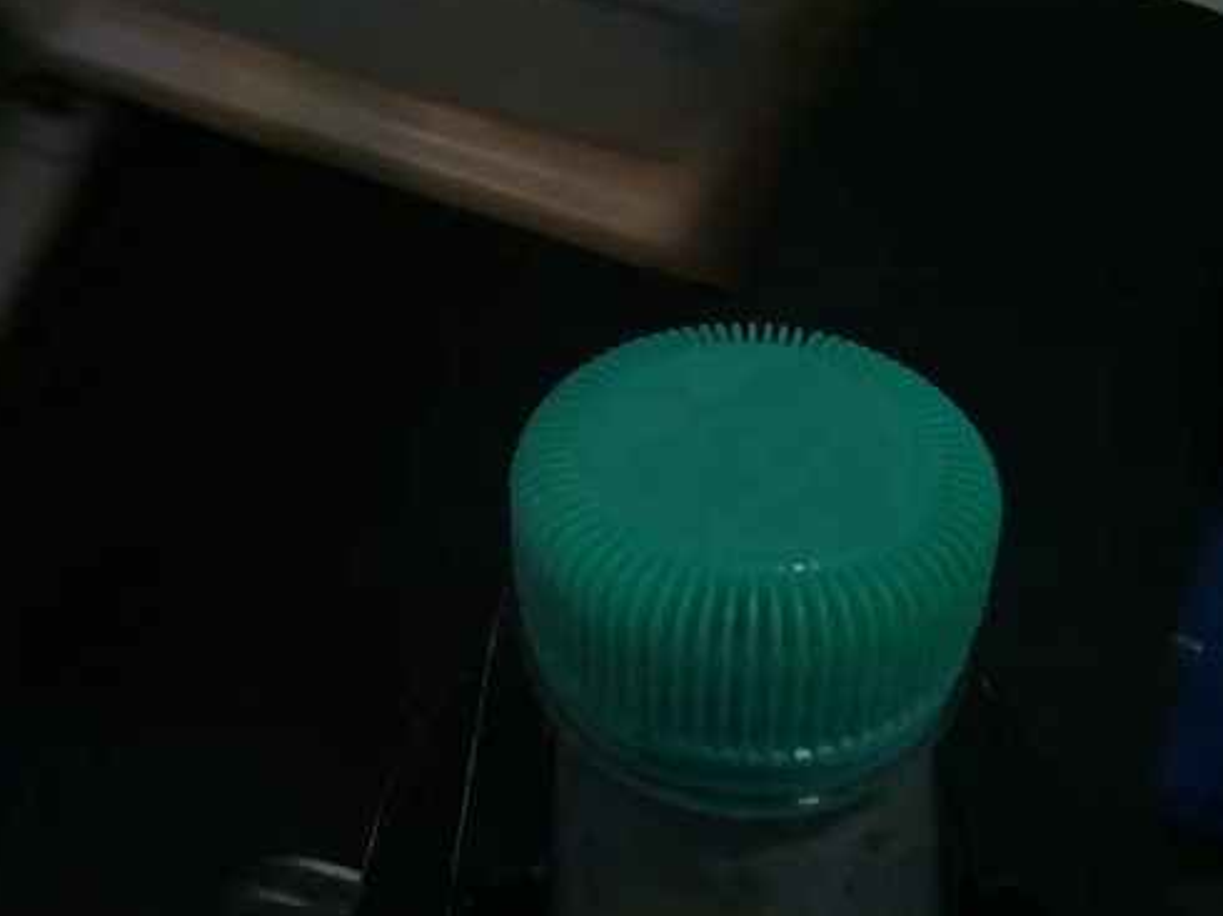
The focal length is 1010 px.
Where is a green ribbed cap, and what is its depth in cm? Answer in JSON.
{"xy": [760, 510], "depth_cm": 6.5}
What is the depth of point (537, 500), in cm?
6.9
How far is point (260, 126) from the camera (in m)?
0.537
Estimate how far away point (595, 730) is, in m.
0.066
